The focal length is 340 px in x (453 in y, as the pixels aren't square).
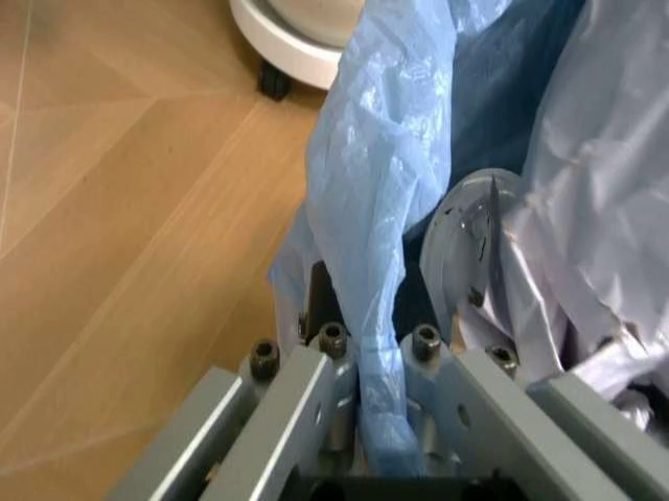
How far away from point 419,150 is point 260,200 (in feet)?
1.460

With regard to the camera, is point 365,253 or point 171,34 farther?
point 171,34

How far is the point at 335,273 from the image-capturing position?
0.103 metres

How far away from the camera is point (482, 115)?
0.586ft

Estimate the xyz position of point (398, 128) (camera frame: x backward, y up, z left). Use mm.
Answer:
(-101, 27, -20)

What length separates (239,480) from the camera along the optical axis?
5.8cm

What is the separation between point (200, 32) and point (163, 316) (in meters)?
0.418

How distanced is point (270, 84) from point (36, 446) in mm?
485

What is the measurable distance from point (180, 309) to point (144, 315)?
4.3 centimetres

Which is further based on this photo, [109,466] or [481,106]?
[109,466]

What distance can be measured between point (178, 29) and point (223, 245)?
0.357 metres

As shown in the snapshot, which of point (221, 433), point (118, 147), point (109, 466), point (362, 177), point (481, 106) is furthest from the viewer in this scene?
point (118, 147)

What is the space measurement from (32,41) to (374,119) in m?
0.731

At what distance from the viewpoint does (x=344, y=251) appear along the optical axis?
0.101 metres

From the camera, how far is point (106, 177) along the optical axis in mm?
492

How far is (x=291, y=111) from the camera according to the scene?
599mm

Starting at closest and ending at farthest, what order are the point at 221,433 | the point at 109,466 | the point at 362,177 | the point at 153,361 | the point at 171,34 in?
1. the point at 221,433
2. the point at 362,177
3. the point at 109,466
4. the point at 153,361
5. the point at 171,34

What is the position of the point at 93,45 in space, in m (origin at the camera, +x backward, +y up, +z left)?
(-0.584, 0.268, 0.414)

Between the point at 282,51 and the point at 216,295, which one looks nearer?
the point at 216,295

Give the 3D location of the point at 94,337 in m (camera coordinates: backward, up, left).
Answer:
(-0.419, -0.081, 0.296)

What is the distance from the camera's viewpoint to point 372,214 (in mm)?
96

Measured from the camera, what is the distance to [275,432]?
0.066m

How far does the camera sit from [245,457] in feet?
0.203
